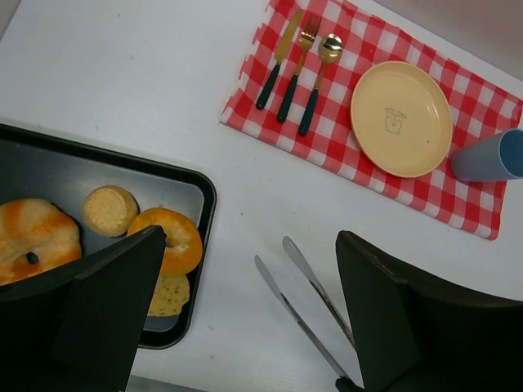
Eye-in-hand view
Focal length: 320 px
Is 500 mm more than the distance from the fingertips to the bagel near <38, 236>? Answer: Yes
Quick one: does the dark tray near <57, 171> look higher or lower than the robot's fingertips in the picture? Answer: Higher
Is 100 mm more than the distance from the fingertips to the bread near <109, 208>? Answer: No
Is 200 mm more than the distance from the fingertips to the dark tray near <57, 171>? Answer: No
